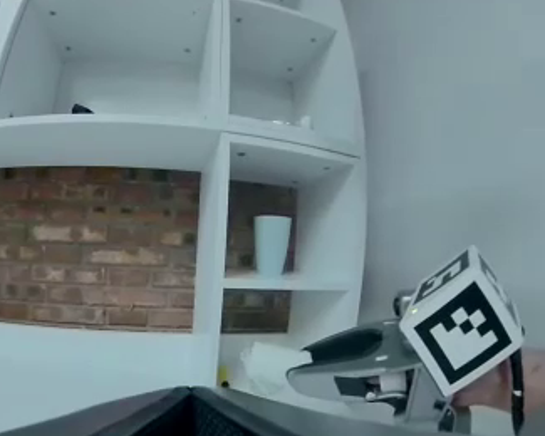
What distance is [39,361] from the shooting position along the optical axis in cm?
37.1

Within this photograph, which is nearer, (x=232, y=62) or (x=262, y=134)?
(x=262, y=134)

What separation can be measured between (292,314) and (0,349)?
81.3 centimetres

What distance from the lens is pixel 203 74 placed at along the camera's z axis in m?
0.55

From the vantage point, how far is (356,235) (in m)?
0.52

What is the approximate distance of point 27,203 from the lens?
0.49m

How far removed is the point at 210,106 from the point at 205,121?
40mm

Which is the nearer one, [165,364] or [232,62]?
[165,364]

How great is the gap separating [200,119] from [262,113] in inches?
14.07

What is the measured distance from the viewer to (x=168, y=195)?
66.7 centimetres

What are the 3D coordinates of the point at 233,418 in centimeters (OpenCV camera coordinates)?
(-0.9, 6.5, 6.7)

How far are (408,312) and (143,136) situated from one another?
0.46 meters

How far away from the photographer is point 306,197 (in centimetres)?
69.0

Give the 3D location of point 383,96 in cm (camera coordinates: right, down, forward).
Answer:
(40.8, -43.6, 91.1)

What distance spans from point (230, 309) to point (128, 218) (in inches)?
15.72

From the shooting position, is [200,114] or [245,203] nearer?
[200,114]

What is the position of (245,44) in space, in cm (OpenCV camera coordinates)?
(-4.4, -44.4, 60.8)

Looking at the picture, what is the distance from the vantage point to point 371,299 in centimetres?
87.3

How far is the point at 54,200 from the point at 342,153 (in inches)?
28.42

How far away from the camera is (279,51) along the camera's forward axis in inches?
25.33

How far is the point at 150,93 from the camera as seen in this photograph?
1.981 feet
